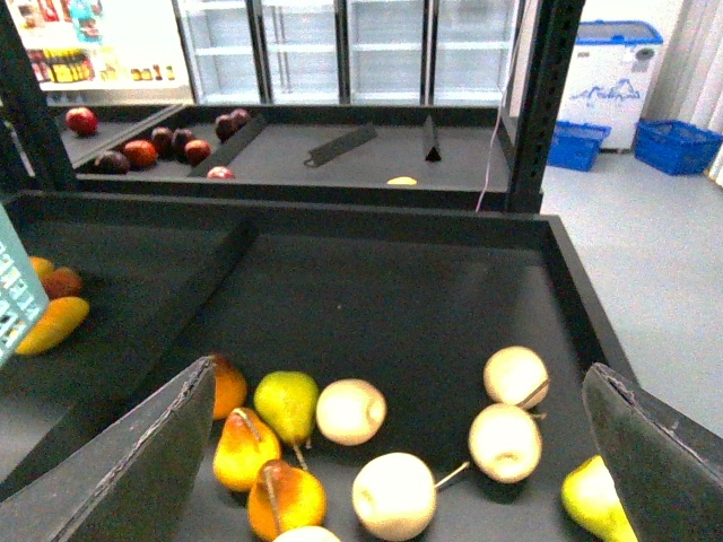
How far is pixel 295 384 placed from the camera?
548mm

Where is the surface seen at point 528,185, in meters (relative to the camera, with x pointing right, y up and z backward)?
(0.336, 0.183, -0.904)

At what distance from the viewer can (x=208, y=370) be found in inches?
3.71

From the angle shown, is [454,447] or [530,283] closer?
[454,447]

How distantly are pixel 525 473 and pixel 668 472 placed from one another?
17.49 inches

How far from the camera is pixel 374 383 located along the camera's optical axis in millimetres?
628

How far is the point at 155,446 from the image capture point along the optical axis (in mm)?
75

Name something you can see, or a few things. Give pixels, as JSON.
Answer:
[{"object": "basket", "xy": [14, 296]}]

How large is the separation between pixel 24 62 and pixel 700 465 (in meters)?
1.261

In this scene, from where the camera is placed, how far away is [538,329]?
2.373 ft

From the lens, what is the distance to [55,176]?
41.09 inches

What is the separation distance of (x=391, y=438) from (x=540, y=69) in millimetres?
660

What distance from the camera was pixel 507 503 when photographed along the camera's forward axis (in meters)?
0.470

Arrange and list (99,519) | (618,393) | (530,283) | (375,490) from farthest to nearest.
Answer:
(530,283)
(375,490)
(618,393)
(99,519)

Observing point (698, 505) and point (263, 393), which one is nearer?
point (698, 505)

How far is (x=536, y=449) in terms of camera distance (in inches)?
18.66

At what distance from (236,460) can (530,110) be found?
0.752 metres

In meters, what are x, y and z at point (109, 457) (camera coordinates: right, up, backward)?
(-0.039, -0.028, -0.068)
